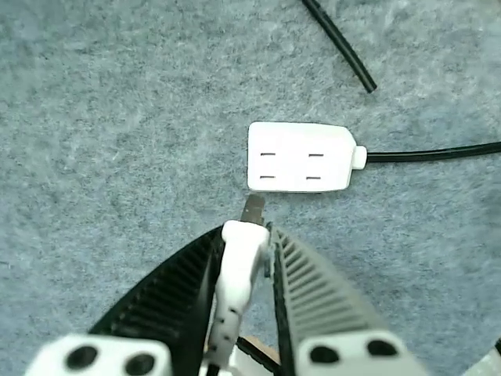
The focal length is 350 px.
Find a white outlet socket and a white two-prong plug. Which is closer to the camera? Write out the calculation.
White outlet socket: pixel (301, 157), depth ≈ 16.4 cm
White two-prong plug: pixel (239, 262), depth ≈ 11.7 cm
Compare the depths: 11.7 < 16.4
Answer: white two-prong plug
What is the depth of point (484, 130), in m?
0.17
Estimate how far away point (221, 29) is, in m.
0.16
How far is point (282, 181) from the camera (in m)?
0.17
